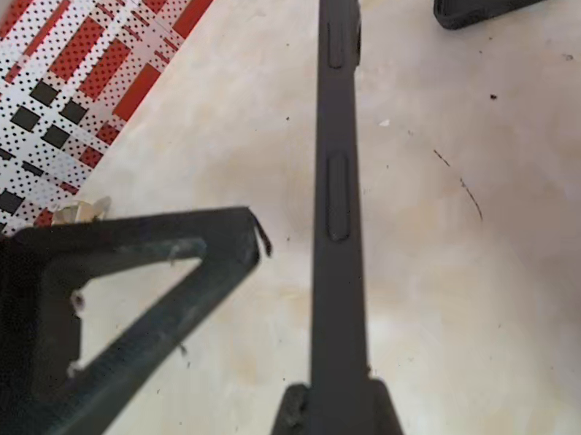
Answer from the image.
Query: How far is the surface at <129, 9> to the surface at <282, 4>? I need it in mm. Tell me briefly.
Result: Looks like 223 mm.
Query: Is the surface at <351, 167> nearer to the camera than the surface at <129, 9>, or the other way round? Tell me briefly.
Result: The surface at <351, 167> is the nearer one.
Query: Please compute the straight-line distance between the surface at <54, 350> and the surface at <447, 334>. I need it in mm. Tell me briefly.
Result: About 141 mm apart.
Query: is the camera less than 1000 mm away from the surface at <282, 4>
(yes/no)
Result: Yes
